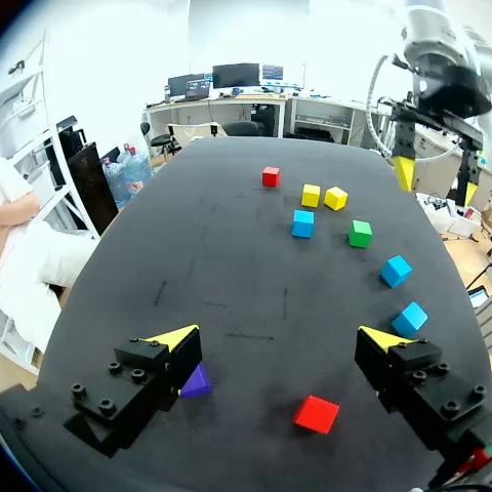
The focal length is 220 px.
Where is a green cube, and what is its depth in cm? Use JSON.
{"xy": [360, 231], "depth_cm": 31.3}
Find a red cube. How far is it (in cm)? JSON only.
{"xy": [316, 414], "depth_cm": 14.5}
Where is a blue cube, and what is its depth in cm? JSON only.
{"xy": [396, 272], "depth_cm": 26.3}
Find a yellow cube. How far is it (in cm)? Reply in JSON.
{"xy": [334, 197], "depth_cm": 38.2}
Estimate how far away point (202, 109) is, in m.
2.468
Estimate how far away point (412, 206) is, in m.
0.441
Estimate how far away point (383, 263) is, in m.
0.310
